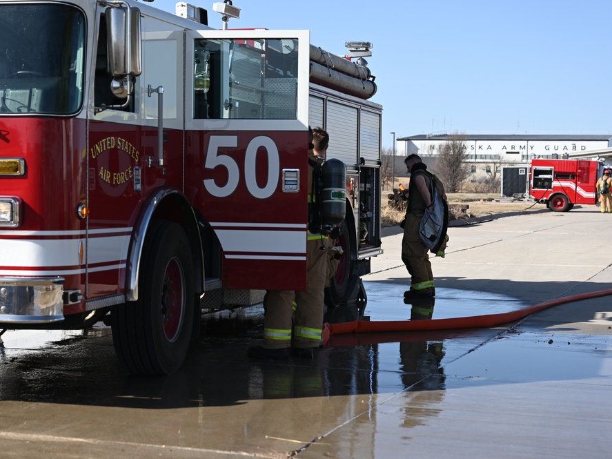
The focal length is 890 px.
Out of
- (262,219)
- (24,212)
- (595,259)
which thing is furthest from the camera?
(595,259)

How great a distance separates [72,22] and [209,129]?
1.80 metres

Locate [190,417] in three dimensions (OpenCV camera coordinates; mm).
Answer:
(-716, 1164, 5471)

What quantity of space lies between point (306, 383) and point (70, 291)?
1.97m

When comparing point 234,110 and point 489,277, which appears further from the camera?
point 489,277

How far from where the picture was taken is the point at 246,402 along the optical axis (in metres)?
5.90

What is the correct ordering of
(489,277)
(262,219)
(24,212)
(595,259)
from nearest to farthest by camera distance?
(24,212)
(262,219)
(489,277)
(595,259)

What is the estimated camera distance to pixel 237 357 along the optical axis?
7.38m

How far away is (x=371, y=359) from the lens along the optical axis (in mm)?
7399

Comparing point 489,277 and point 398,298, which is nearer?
point 398,298

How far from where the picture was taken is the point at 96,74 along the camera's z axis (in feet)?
18.5

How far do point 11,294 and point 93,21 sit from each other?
1.77m

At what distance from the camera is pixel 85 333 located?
333 inches

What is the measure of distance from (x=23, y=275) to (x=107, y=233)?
0.72m

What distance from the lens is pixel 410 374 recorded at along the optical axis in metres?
6.82

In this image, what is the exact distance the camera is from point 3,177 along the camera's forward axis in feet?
17.1

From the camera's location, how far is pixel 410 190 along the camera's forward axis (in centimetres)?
1080

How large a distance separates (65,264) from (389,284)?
7.92 meters

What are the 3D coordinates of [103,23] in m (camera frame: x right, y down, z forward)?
(-1.30, -1.32, 5.69)

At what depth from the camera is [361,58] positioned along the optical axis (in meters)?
10.8

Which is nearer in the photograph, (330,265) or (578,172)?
(330,265)

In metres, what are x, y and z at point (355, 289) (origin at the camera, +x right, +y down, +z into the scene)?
(0.59, 0.72, 10.58)

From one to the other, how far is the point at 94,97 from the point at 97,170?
18.1 inches
